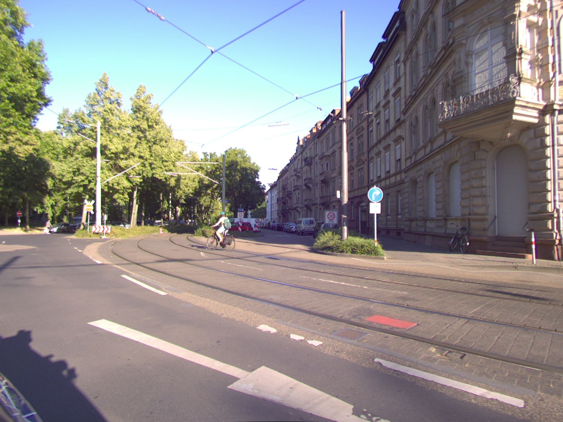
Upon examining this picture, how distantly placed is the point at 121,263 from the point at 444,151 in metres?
15.5

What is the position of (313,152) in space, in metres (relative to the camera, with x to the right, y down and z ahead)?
(5.81, -10.34, 63.37)

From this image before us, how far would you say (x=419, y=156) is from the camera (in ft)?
73.6

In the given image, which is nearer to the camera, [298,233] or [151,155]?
[151,155]

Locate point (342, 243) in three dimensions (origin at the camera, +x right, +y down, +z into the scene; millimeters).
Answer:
(2653, 1377, 15173)

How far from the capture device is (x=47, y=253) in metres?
15.6

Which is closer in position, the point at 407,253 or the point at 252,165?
the point at 407,253

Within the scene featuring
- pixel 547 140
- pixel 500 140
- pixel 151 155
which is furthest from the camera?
pixel 151 155

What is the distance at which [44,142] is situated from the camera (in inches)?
2984

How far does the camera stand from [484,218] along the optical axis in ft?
45.1

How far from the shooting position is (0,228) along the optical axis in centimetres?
5539

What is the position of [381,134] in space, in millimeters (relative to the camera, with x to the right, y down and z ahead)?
(9111, -6698, 31834)

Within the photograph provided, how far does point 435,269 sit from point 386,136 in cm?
2180

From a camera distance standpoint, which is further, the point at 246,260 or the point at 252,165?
the point at 252,165

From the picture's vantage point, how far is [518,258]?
12.0 meters

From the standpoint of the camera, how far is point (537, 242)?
10923 mm

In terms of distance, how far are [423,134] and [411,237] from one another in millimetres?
6799

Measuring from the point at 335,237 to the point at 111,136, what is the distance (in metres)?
29.2

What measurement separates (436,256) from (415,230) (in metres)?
9.95

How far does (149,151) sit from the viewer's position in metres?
40.6

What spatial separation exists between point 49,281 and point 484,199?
1459 cm

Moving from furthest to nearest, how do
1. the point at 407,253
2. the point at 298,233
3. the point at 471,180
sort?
1. the point at 298,233
2. the point at 407,253
3. the point at 471,180

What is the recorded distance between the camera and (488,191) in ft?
44.7
